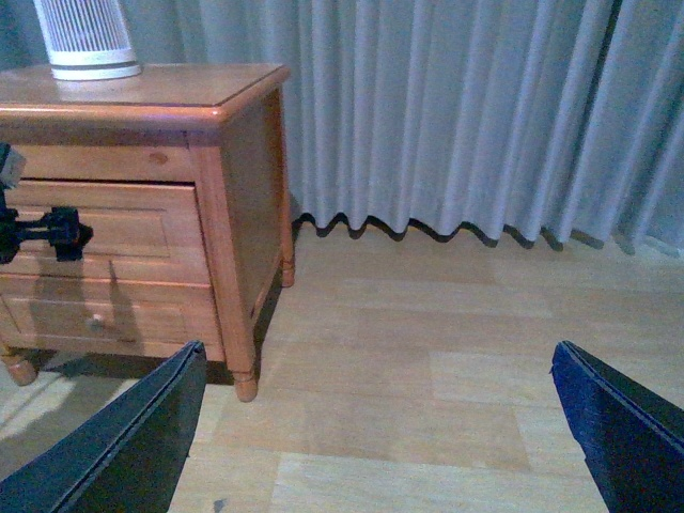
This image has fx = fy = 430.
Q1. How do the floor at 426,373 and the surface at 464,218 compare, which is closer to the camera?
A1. the floor at 426,373

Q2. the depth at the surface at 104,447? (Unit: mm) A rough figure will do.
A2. 67 millimeters

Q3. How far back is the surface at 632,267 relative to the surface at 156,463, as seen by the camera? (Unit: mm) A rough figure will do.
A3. 1082 millimeters

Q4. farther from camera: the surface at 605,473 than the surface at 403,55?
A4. no

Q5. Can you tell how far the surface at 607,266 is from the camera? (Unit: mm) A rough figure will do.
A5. 1160 millimeters

